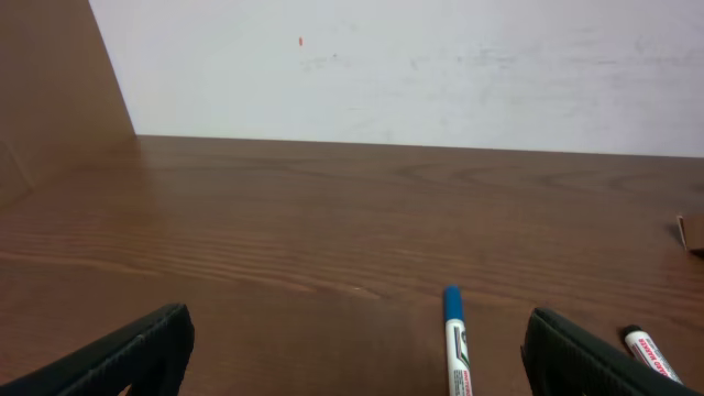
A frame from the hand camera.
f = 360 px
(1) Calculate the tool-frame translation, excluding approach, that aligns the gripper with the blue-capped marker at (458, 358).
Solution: 7.3cm to the right and 13.8cm down.
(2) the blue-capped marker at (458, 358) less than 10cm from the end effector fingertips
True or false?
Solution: False.
